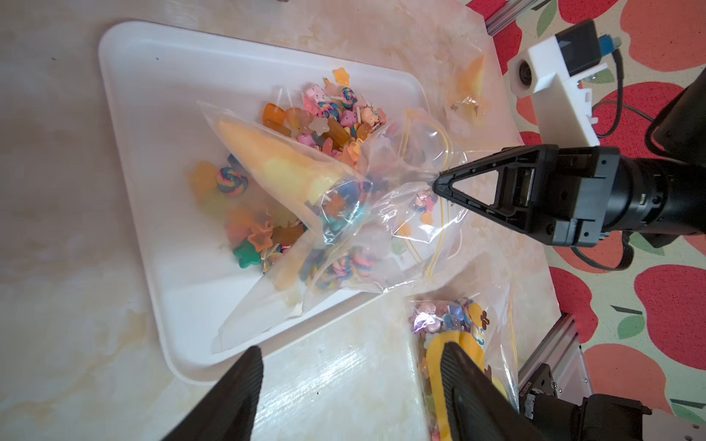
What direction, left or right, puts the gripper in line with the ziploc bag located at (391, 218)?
right
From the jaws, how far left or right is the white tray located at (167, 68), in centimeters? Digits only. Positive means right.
-15.2
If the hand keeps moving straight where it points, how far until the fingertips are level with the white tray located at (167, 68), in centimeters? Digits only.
17.6
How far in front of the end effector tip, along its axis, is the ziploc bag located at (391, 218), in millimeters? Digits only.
109
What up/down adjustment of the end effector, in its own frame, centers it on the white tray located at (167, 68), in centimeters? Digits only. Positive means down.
-9.9
